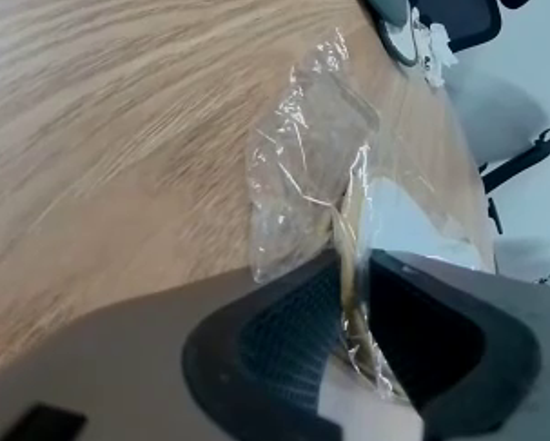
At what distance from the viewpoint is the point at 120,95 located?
2.90 inches

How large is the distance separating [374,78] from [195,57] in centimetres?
18.3

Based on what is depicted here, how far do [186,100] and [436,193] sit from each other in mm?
294

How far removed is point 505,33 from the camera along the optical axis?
0.785 metres

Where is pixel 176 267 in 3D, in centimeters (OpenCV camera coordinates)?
(-2.8, 1.4, 8.4)

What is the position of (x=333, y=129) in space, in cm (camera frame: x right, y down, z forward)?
(3.1, -4.9, 14.3)

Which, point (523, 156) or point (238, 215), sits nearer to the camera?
point (238, 215)

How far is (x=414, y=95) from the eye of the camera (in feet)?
1.000

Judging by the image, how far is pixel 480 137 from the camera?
1237 millimetres

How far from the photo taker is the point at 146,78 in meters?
0.079

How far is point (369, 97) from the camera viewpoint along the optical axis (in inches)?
7.67

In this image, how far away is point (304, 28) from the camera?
141 millimetres

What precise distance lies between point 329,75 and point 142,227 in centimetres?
13.9

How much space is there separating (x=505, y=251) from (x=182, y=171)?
8.095 ft

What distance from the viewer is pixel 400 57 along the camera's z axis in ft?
0.835

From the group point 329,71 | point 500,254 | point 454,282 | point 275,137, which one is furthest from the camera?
point 500,254

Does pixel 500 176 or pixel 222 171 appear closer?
pixel 222 171

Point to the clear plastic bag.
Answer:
[296,149]
